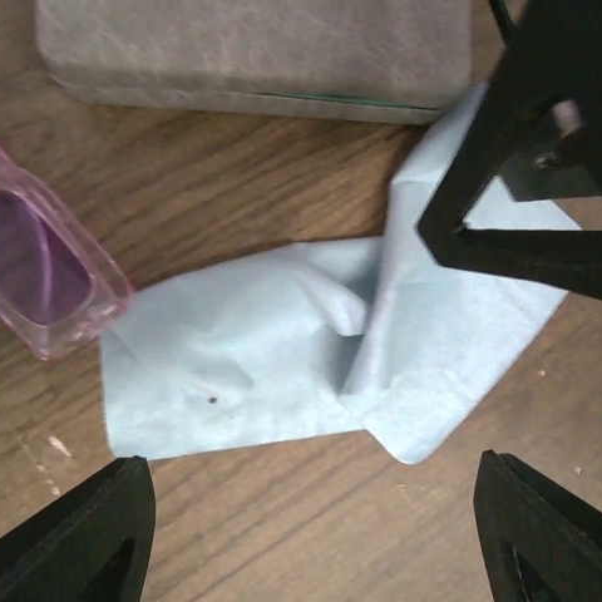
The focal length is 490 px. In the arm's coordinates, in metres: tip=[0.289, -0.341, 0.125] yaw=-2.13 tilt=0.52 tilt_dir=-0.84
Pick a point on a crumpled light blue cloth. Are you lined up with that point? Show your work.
Crumpled light blue cloth: pixel (282, 364)
Going straight down, the gripper lands at: (273, 405)
Error right in the image ≈ 0.004 m
Error up in the image ≈ 0.017 m
Image right, in the arm's axes = (cos(yaw), sin(yaw)) = (cos(-2.13), sin(-2.13)) = (-0.531, -0.848)
Image up, in the arm's axes = (-sin(yaw), cos(yaw)) = (0.848, -0.531)
Move = error right · image right + error up · image up = 0.004 · (-0.531, -0.848) + 0.017 · (0.848, -0.531) = (0.012, -0.012) m
New position = tip + move = (0.289, -0.341) + (0.012, -0.012) = (0.301, -0.353) m
Distance to move = √(0.012² + (-0.012)²) = 0.017 m
Lined up (within 0.02 m)? 0.017 < 0.02, so yes
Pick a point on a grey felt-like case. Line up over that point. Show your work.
Grey felt-like case: pixel (257, 50)
Going straight down, the gripper lands at: (273, 405)
Error right in the image ≈ -0.007 m
Error up in the image ≈ 0.132 m
Image right, in the arm's axes = (cos(yaw), sin(yaw)) = (cos(-2.13), sin(-2.13)) = (-0.531, -0.848)
Image up, in the arm's axes = (-sin(yaw), cos(yaw)) = (0.848, -0.531)
Move = error right · image right + error up · image up = -0.007 · (-0.531, -0.848) + 0.132 · (0.848, -0.531) = (0.116, -0.064) m
New position = tip + move = (0.289, -0.341) + (0.116, -0.064) = (0.405, -0.405) m
Distance to move = √(0.116² + (-0.064)²) = 0.132 m
Lined up before moving (within 0.02 m)? 0.132 ≥ 0.02, so no
